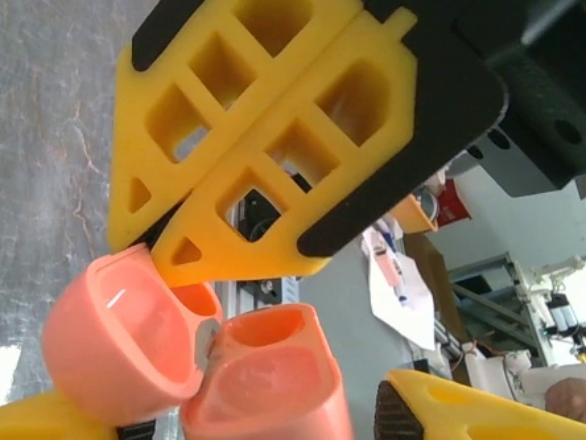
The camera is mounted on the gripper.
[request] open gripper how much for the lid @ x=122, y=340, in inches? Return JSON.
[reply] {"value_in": 0.8}
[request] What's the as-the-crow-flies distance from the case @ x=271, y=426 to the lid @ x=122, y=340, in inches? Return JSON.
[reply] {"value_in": 0.8}
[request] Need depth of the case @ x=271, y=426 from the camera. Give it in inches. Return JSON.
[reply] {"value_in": 2.3}
